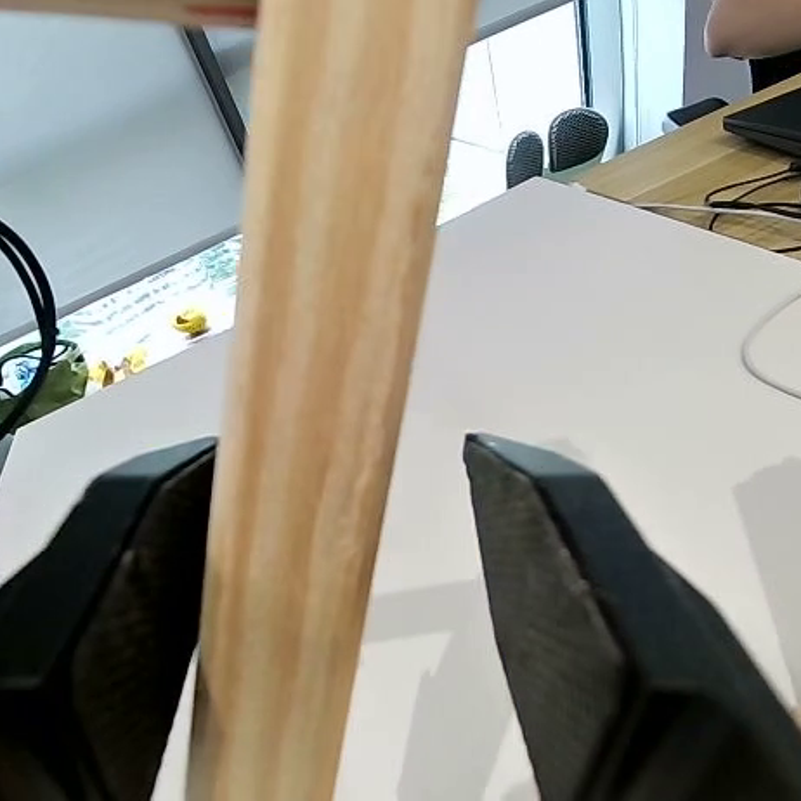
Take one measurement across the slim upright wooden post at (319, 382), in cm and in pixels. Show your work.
True size ≈ 2.2 cm
Endpoints: (232, 374), (407, 391)
Size in the image = √((407 - 232)² + (391 - 374)²) = 176 px
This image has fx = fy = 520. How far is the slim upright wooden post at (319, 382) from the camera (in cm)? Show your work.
Distance from the camera = focal length · true size / size in the image = 520 · 2.2 / 176 = 6.5 cm
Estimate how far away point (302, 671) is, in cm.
7.4
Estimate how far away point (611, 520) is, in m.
0.067
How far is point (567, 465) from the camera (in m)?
0.080
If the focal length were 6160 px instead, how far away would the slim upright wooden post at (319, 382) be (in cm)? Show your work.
Distance from the camera = focal length · true size / size in the image = 6160 · 2.2 / 176 = 77.0 cm
